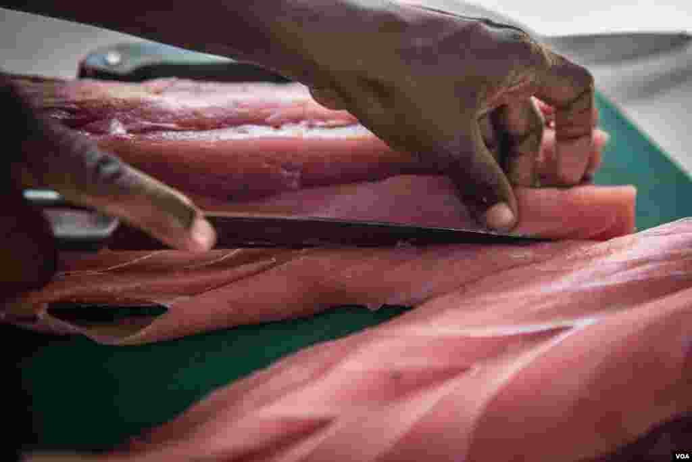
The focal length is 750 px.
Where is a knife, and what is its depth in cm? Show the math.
Pixel: (249, 231)
Endpoints: (24, 194), (547, 239)
Apparent size = sqrt((547 - 24)**2 + (239 - 194)**2) = 525 px
Real size ~ 26.3 cm
Distance = focal length * real size / apparent size = 750 * 26.3 / 525 = 37.6 cm
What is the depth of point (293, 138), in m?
0.407
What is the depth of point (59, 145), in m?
0.284
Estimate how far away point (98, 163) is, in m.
0.279
